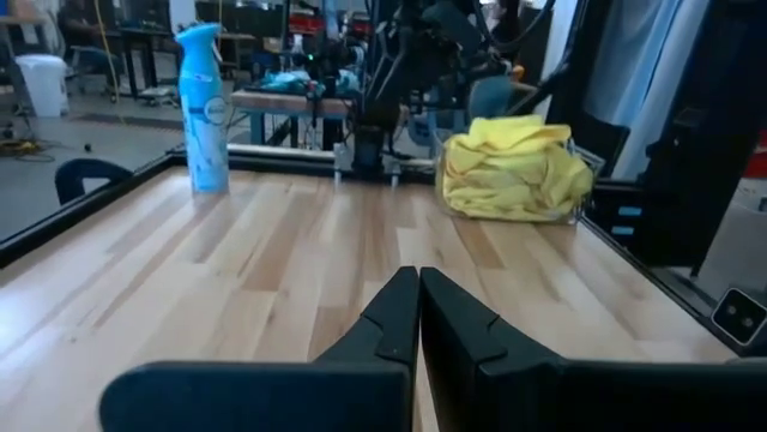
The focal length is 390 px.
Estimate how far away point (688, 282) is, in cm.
237.5
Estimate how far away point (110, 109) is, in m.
4.212
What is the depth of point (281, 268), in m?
0.441
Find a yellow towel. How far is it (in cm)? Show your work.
Location: (515, 179)
Edges: (442, 168), (587, 168)
Size in the image = 587 - 442 = 145 px
True size ≈ 22.3 cm
Depth = focal length · true size / size in the image = 390 · 22.3 / 145 = 60.0 cm
